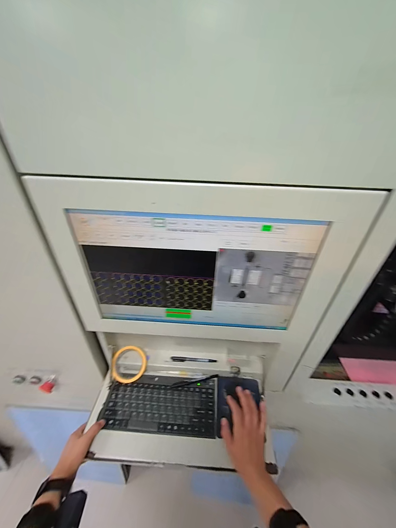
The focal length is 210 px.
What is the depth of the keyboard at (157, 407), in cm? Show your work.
Endpoints: (104, 402), (215, 409)
True size ≈ 30.2 cm
Apparent size = sqrt((215 - 104)^2 + (409 - 402)^2) = 111 px
Distance = focal length * true size / apparent size = 210 * 30.2 / 111 = 57.1 cm
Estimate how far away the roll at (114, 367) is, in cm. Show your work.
Endpoints: (129, 345), (129, 384)
True size ≈ 11.3 cm
Apparent size = 384 - 345 = 39 px
Distance = focal length * true size / apparent size = 210 * 11.3 / 39 = 60.8 cm
